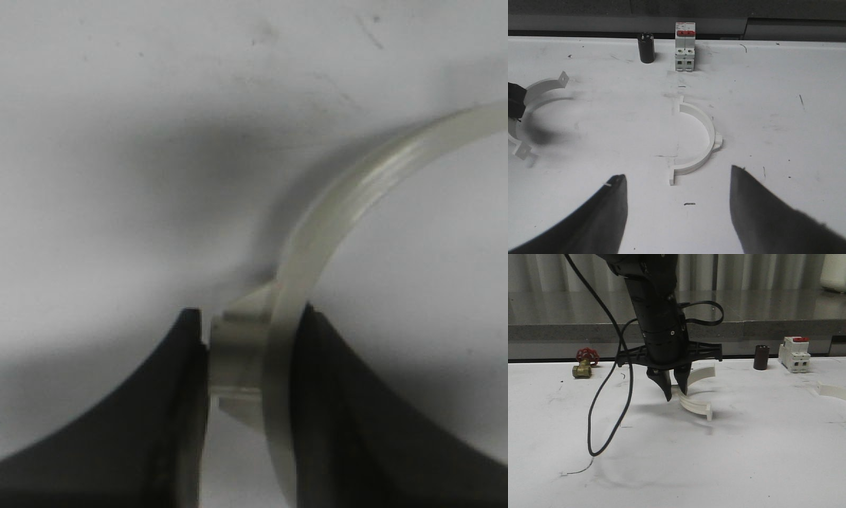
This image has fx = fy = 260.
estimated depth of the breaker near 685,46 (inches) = 18.4
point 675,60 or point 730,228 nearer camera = point 730,228
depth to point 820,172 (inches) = 14.8
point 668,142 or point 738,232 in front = point 738,232
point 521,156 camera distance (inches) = 14.3
